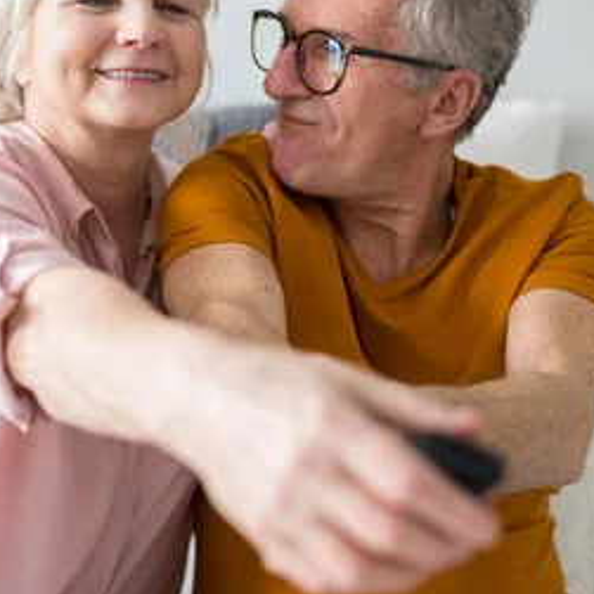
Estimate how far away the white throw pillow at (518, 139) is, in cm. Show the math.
Opposite edges: (458, 147), (561, 147)
Actual span ≈ 18.4 cm
Span in pixels = 561 - 458 = 103 px
Focal length ≈ 1280 px
Depth = focal length * actual span / span in pixels = 1280 * 18.4 / 103 = 228.7 cm
